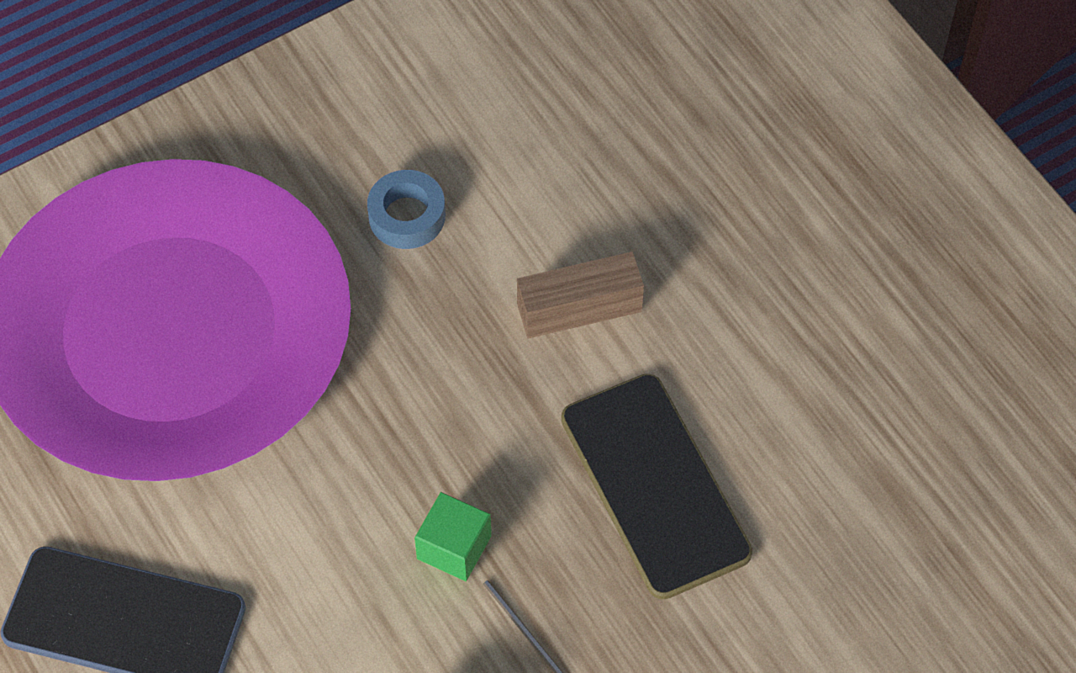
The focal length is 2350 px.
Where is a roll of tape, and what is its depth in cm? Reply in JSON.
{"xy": [406, 188], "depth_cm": 166.9}
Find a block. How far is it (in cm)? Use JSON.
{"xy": [580, 294], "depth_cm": 159.7}
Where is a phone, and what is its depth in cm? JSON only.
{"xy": [120, 617], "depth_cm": 151.3}
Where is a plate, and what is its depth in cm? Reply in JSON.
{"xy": [168, 320], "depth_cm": 162.6}
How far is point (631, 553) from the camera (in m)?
1.536
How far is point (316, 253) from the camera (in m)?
1.635
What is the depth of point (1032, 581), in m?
1.533
